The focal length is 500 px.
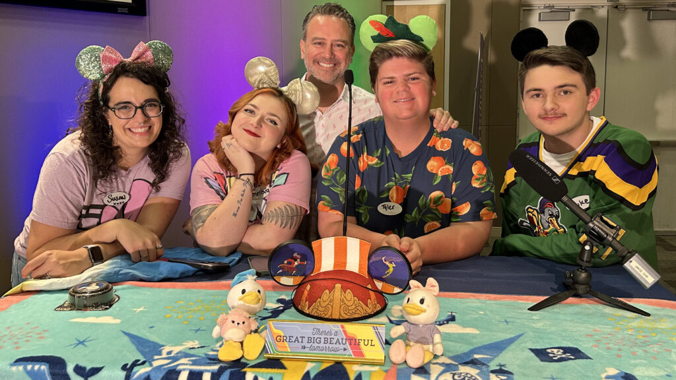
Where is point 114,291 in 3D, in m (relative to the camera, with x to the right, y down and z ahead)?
(-0.58, 0.27, 1.32)

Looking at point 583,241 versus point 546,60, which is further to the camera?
point 546,60

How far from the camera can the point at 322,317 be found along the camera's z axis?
3.52ft

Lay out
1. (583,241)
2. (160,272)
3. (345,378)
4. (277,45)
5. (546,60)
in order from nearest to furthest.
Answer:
(345,378), (583,241), (160,272), (546,60), (277,45)

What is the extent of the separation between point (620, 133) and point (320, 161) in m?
1.25

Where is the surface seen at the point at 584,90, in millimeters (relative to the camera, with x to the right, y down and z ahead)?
(833, -336, 1706)

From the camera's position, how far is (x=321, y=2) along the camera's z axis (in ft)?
9.65

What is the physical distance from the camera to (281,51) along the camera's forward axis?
289cm

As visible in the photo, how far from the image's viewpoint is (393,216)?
5.86 feet

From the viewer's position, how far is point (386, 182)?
178 cm

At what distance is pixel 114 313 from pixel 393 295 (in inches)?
26.2

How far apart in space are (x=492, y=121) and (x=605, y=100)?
114 cm

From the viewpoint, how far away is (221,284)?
1384mm

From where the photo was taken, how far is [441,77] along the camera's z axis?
172 inches

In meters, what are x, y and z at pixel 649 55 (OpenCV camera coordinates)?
(2.90, -1.25, 4.70)

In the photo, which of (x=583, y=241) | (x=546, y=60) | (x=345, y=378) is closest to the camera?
(x=345, y=378)

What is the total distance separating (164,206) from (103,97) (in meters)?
0.46

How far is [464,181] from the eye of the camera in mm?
1728

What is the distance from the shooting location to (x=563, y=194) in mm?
1135

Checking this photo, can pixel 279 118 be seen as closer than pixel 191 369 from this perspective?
No

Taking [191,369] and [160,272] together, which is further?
[160,272]

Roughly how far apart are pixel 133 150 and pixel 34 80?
36.3 inches

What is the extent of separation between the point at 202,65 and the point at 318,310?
205cm
